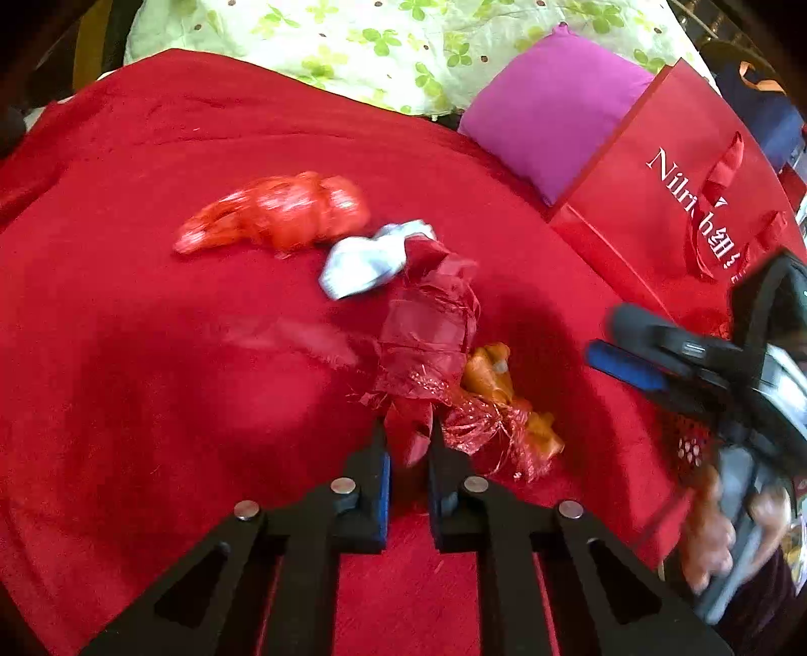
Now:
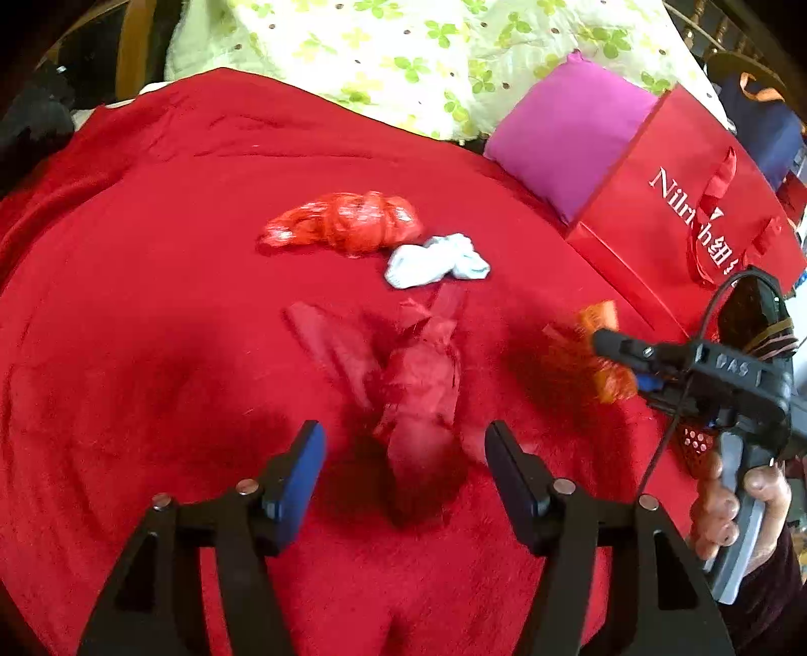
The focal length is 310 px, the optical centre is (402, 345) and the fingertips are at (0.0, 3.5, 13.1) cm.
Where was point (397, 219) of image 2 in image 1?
[334, 206]
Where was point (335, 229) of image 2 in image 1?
[258, 223]
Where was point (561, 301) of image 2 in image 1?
[540, 295]
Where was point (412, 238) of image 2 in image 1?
[356, 228]
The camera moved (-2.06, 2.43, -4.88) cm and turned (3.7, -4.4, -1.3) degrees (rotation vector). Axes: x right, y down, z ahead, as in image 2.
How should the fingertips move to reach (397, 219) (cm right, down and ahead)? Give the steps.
Match in image 1: (334, 206)
Lens distortion: too large to triangulate
Depth ~ 21.5 cm
Right of the camera ~ -0.3 cm
Down from the camera ~ -9.3 cm
Offset = (right, down, depth) - fingertips = (-0.3, -9.3, 21.5) - (0.0, 3.5, 13.1) = (-0.3, -12.8, 8.4) cm
Would closing now pinch that exact spot? no
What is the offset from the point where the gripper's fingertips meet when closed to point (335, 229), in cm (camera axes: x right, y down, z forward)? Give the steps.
Match in image 1: (258, 223)
Lens distortion: too large to triangulate
Depth ~ 21.1 cm
Right of the camera ~ -4.9 cm
Down from the camera ~ -8.5 cm
Offset = (right, down, depth) - fingertips = (-4.9, -8.5, 21.1) - (0.0, 3.5, 13.1) = (-4.9, -12.0, 8.0) cm
Would closing now pinch that exact spot? no
